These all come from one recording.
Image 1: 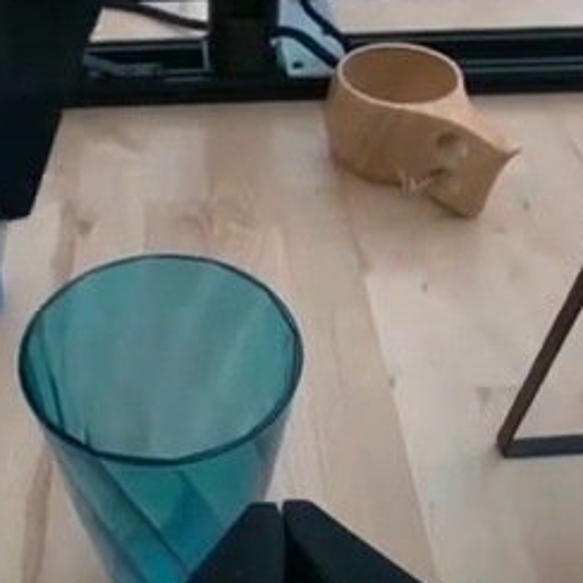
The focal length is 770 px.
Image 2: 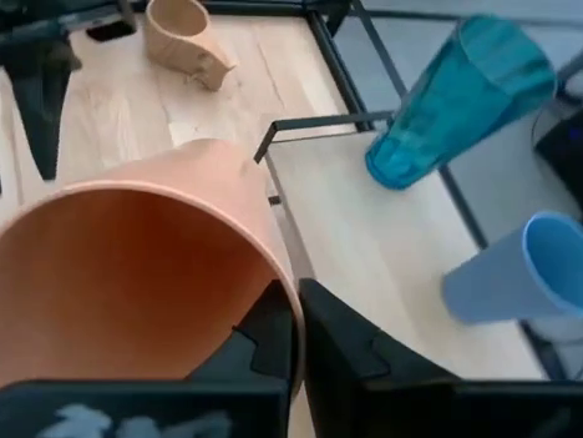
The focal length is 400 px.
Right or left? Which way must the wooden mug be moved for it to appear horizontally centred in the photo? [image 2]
Right
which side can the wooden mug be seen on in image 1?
Right
